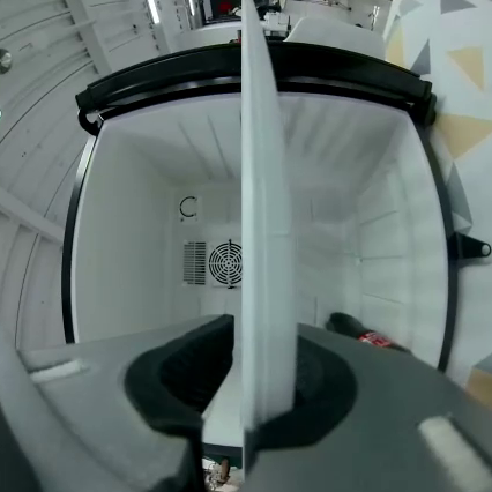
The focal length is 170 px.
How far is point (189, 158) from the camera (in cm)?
28.2
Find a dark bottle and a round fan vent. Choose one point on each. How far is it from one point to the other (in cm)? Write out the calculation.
Dark bottle: pixel (371, 336), depth ≈ 18.2 cm
Round fan vent: pixel (226, 262), depth ≈ 34.8 cm
Difference in the image plane ≈ 22.1 cm
Depth difference = 34.8 - 18.2 = 16.6 cm
Distance = sqrt(difference in the image plane^2 + depth difference^2) = sqrt(22.1^2 + 16.6^2) = 27.6 cm
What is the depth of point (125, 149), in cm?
21.9
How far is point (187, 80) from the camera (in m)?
0.158
